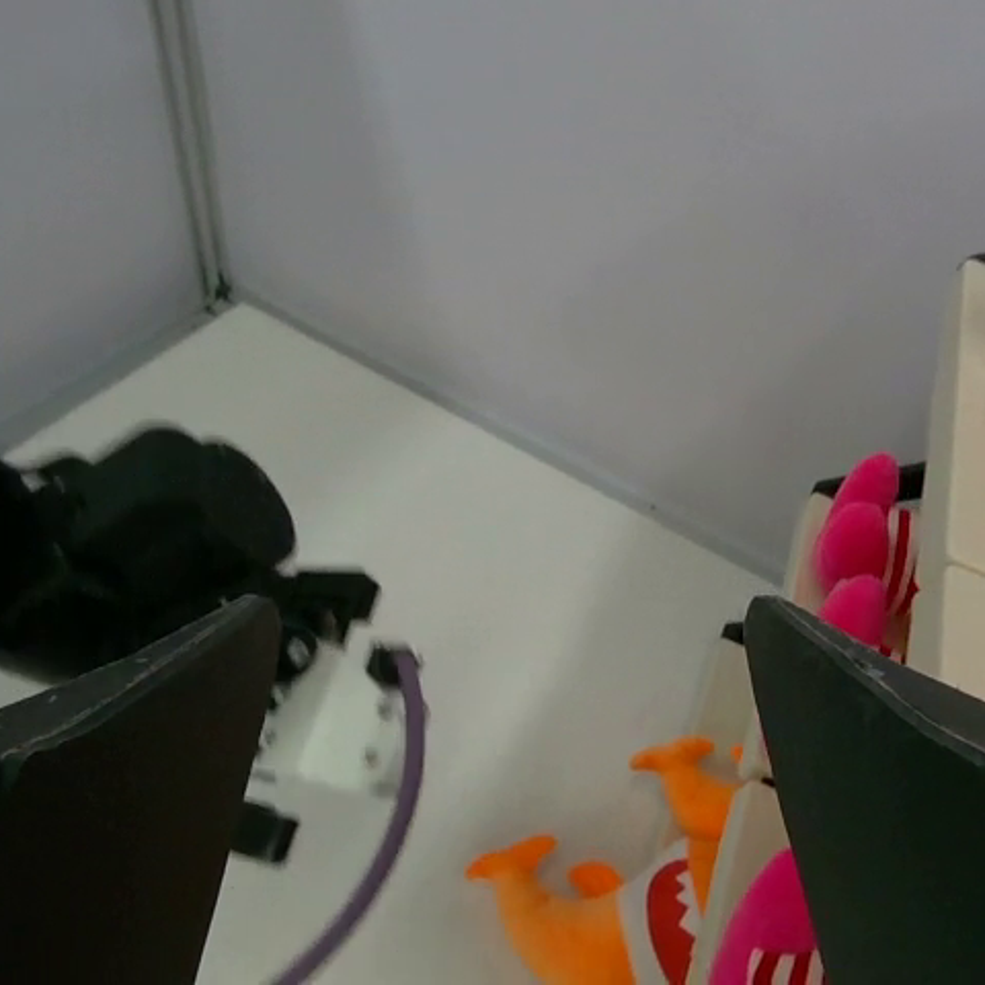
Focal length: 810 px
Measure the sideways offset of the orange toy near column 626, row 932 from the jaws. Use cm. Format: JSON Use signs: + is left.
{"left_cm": -6.5}

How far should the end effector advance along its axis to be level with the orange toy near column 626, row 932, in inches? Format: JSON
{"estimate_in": 1.3}

